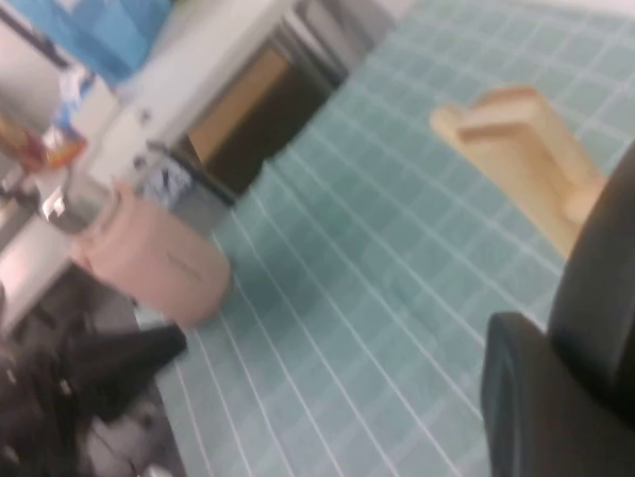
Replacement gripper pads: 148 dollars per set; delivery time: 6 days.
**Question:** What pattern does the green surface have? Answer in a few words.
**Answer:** Thin, pale straight lines

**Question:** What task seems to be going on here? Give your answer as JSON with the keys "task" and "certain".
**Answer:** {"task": "possibly moving or handling items on a table, but the exact task isn't clear", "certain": false}

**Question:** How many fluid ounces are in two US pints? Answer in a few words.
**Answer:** 32 fluid ounces

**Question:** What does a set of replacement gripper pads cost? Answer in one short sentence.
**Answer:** A set of replacement gripper pads costs 148 dollars.

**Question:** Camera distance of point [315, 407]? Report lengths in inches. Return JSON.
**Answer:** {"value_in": 23.9}

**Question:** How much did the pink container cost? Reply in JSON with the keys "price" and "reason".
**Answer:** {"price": null, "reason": "A photo can't show what the container cost."}

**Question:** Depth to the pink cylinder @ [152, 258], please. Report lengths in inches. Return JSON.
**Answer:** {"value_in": 29.5}

